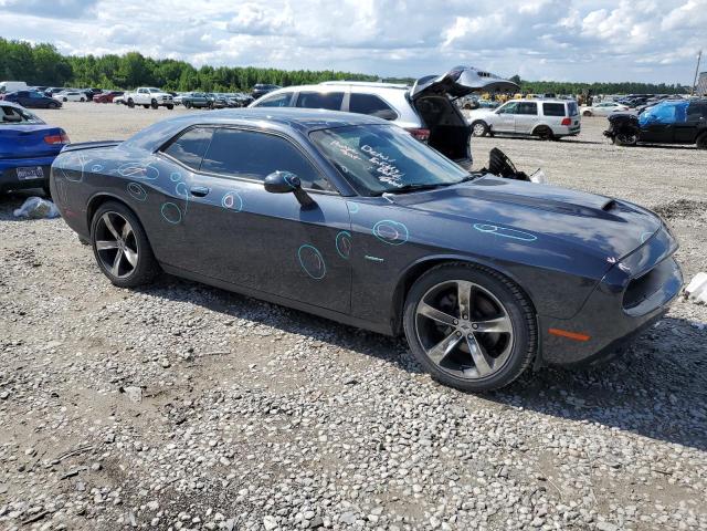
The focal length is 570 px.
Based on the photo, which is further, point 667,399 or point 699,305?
point 699,305

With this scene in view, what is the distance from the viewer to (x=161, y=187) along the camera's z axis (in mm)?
4402

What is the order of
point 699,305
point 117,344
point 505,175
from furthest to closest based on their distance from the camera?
point 505,175 → point 699,305 → point 117,344

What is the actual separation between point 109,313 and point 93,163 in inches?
53.5

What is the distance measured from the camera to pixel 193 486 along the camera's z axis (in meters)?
2.60

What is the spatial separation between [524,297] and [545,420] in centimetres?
68

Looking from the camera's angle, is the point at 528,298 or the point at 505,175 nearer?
the point at 528,298

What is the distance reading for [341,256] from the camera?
3561 mm

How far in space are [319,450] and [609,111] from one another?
50912 mm

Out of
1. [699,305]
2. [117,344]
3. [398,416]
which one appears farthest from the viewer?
[699,305]

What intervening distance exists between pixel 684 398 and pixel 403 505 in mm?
1908

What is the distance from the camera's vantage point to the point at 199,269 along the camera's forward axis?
4363mm

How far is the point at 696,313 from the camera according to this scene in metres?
4.56

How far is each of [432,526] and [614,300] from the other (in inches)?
55.7

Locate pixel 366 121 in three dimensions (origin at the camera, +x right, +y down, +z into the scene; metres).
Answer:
(0.10, -1.14, 4.52)

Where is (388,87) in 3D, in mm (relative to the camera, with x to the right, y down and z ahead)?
(506, -2580, 8352)

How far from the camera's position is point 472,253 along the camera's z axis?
313cm

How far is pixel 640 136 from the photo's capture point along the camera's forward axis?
20.1 meters

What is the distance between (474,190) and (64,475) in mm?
2898

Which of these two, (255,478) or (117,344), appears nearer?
(255,478)

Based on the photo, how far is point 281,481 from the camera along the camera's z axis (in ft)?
8.64

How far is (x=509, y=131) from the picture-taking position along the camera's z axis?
22.8 metres

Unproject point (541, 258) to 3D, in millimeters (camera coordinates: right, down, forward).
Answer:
(973, -37, 2965)
